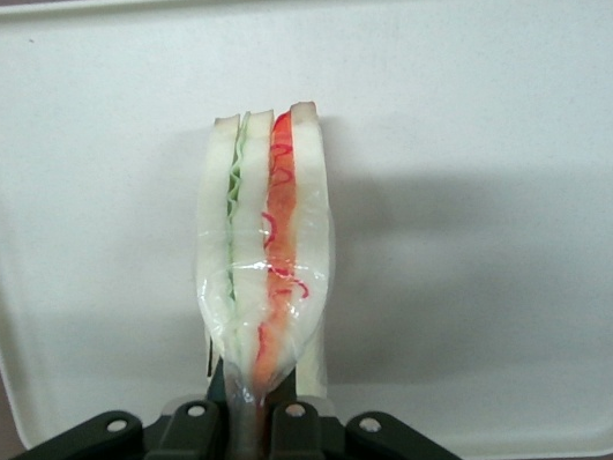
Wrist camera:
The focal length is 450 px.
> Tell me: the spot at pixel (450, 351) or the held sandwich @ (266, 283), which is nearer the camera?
held sandwich @ (266, 283)
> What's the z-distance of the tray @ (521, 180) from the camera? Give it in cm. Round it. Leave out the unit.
24
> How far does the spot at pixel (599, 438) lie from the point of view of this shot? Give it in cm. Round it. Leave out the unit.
28
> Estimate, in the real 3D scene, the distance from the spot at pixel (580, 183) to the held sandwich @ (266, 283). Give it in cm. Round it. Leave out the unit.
18
